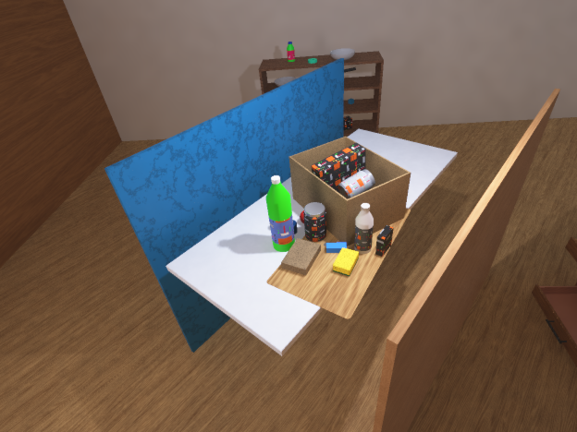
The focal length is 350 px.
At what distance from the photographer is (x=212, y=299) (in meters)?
1.197

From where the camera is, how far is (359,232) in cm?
124.5

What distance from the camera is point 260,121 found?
1.634 metres

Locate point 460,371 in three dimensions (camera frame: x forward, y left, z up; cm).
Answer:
(165.7, -81.7, -74.1)

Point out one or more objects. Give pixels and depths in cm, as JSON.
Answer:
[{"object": "sponge", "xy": [346, 261], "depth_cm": 123.3}, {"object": "bottle", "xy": [363, 230], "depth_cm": 122.9}, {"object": "box", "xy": [300, 257], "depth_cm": 127.3}, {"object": "jar", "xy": [356, 184], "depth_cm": 134.1}]

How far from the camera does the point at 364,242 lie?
1264 mm

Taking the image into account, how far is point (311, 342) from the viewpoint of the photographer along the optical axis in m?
1.848

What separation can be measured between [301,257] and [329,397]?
30.97 inches

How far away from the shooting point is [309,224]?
1323 mm

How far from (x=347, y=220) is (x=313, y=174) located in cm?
24.7

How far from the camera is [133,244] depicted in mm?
2609

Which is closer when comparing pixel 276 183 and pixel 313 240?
pixel 276 183

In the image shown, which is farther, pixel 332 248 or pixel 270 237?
pixel 270 237

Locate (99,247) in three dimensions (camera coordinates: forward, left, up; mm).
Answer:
(2610, 1414, -238)

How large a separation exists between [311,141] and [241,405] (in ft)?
4.635

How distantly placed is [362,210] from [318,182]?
22.5 centimetres

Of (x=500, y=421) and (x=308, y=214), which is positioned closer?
(x=308, y=214)

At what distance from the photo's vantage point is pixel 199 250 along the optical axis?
4.585 ft
